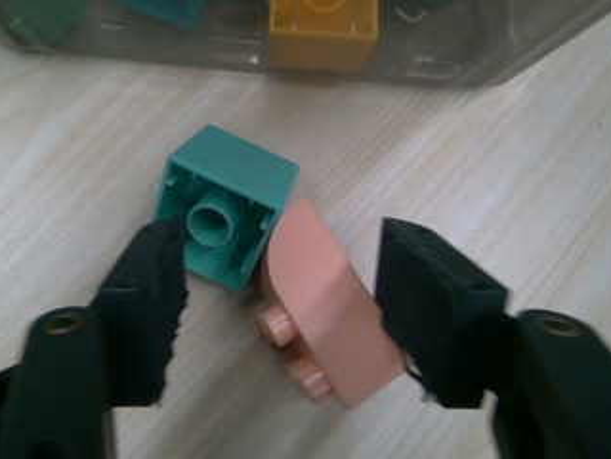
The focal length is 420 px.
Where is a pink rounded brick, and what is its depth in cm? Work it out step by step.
Pixel: (329, 316)
Endpoints: (270, 241), (369, 395)
Size in pixels = √((369 - 270)² + (395 - 241)²) = 183 px
Actual size ≈ 4.1 cm
Depth = focal length · actual size / size in pixels = 420 · 4.1 / 183 = 9.4 cm
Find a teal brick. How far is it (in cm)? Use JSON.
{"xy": [228, 217], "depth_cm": 10.3}
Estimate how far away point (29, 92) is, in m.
0.140
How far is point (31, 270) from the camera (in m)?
0.127
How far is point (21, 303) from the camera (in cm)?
12.4
